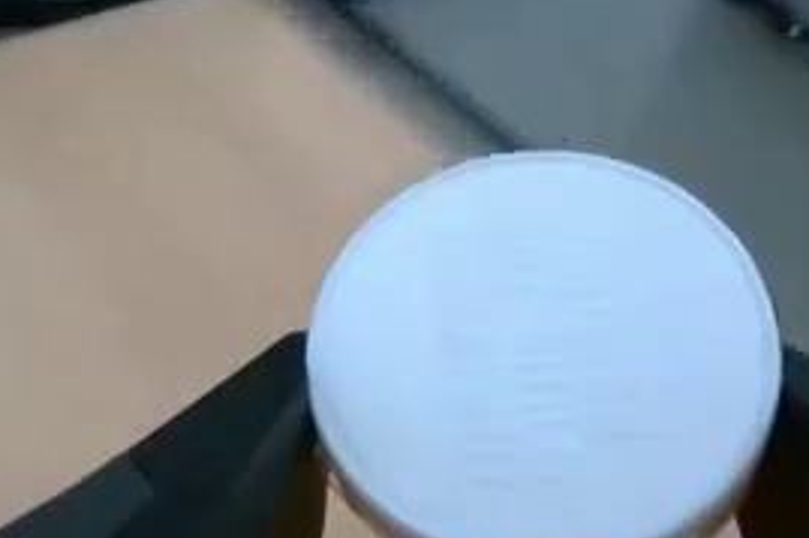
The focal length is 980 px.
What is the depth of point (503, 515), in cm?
8.4
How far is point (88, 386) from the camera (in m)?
0.219
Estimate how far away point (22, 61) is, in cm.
29.0
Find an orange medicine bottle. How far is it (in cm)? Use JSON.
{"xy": [545, 443], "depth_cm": 8.7}
